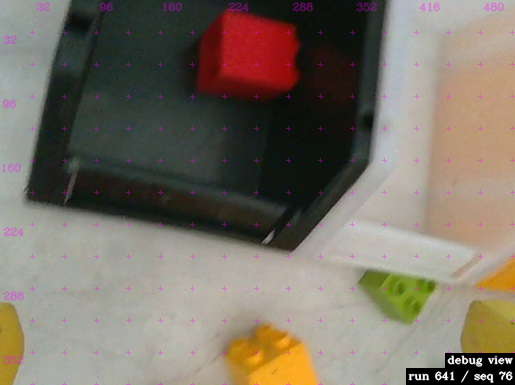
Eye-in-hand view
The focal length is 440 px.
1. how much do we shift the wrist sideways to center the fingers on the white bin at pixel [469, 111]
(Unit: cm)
right by 14.4
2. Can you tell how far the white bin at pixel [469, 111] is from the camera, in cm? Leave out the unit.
27.3
